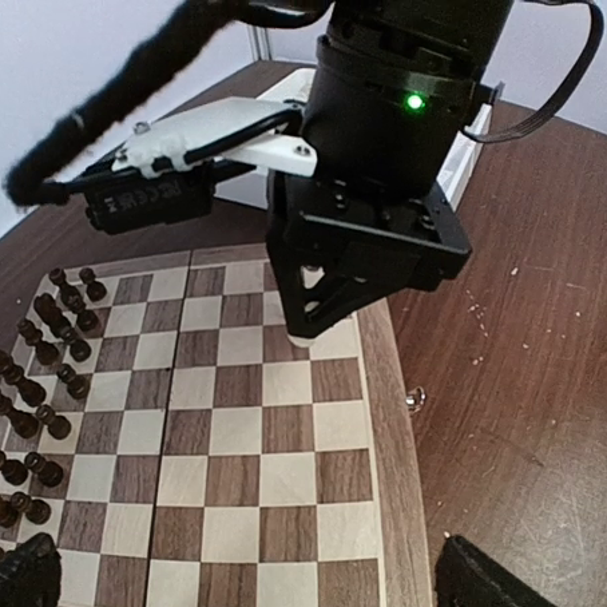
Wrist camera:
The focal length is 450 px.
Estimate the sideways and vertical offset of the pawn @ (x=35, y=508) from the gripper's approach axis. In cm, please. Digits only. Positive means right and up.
(-12.4, -10.0)
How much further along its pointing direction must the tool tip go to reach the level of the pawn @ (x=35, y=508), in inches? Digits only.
4.0
